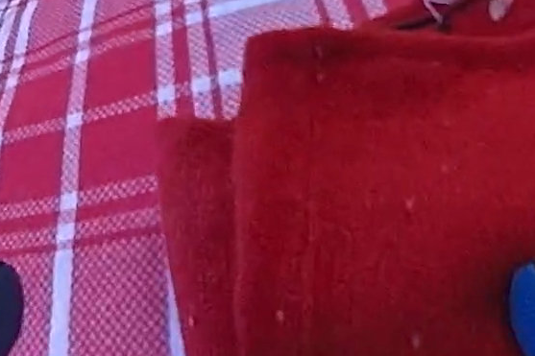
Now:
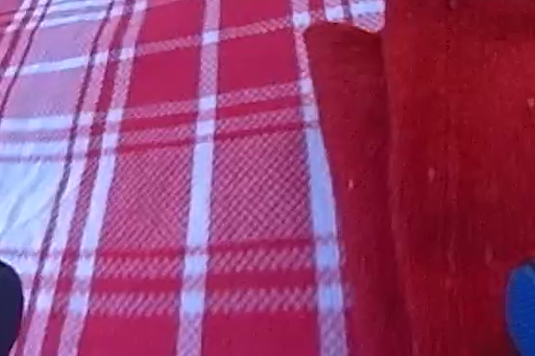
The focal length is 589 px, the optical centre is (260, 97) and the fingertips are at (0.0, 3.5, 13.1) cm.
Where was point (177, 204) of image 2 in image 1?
[38, 322]
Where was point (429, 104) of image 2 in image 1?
[283, 215]
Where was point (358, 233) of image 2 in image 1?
out of view
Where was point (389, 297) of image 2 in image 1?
out of view
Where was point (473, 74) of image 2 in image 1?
[340, 168]
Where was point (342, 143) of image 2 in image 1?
[184, 265]
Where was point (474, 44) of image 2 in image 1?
[343, 128]
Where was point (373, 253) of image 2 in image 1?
out of view
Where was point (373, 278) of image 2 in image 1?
out of view
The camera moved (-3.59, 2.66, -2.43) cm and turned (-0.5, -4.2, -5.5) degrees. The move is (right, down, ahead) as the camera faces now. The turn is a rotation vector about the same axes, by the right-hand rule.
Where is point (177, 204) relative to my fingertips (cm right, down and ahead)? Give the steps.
In image 1: (38, 322)
Lens distortion: too large to triangulate
Depth by eye ≈ 19.6 cm
Right of the camera = (x - centre x) · depth / focal length = (177 - 260) · 19.6 / 589 = -2.8 cm
Down from the camera = (y - centre y) · depth / focal length = (204 - 97) · 19.6 / 589 = 3.6 cm
From the fingertips = (right, down, depth) - fingertips = (-2.8, 3.6, 19.6) - (0.0, 3.5, 13.1) = (-2.8, 0.1, 6.5) cm
Between the fingers? no
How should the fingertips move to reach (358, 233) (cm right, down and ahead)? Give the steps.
In image 1: out of view, so can't triangulate
Depth by eye ≈ 15.1 cm
Right of the camera = (x - centre x) · depth / focal length = (358 - 260) · 15.1 / 589 = 2.5 cm
Down from the camera = (y - centre y) · depth / focal length = (233 - 97) · 15.1 / 589 = 3.5 cm
From the fingertips = (right, down, depth) - fingertips = (2.5, 3.5, 15.1) - (0.0, 3.5, 13.1) = (2.5, 0.0, 2.0) cm
Between the fingers? no
